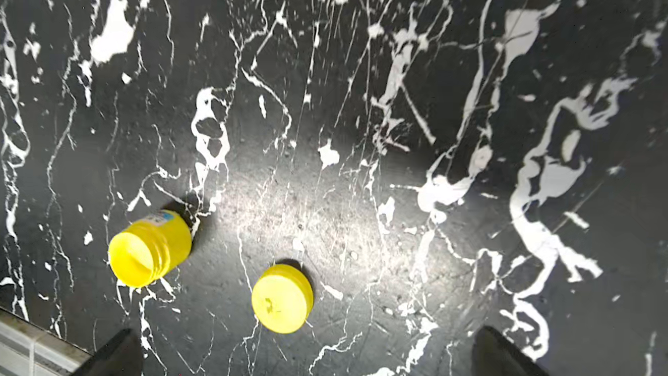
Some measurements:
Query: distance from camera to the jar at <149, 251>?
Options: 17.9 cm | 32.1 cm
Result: 17.9 cm
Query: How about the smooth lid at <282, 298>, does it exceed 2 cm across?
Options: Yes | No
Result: Yes
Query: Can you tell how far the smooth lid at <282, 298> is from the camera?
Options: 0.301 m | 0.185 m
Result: 0.185 m
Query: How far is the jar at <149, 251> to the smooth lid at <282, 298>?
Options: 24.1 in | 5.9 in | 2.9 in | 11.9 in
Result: 2.9 in
